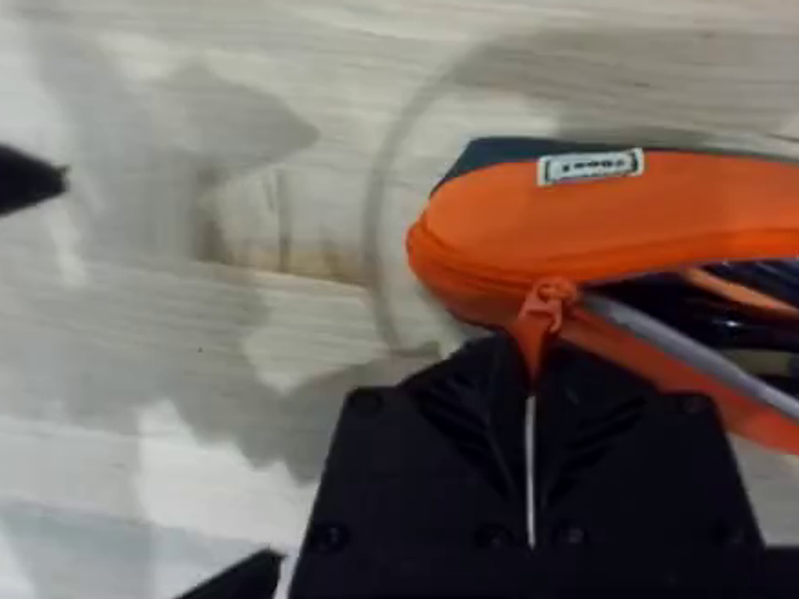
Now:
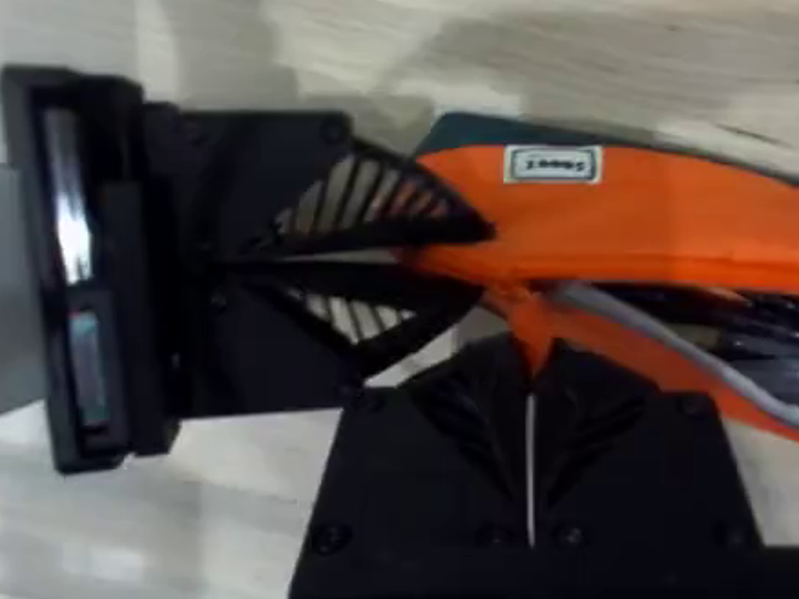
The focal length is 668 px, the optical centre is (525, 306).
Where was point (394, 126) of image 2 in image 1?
[421, 159]
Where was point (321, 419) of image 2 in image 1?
hidden
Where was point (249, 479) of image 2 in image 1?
[291, 543]
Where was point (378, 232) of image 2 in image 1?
moved
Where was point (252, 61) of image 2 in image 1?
[269, 109]
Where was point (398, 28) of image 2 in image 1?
[416, 61]
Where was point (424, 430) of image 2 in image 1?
on the gripper
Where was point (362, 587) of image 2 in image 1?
on the gripper
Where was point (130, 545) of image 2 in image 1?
out of view
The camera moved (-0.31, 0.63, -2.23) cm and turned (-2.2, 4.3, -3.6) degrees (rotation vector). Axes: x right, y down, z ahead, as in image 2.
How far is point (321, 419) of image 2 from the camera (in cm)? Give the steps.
In image 1: hidden, so can't triangulate
Estimated depth ≈ 33.2 cm
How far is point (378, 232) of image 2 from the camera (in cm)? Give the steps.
In image 1: it moved, so can't triangulate
Estimated depth ≈ 20.6 cm
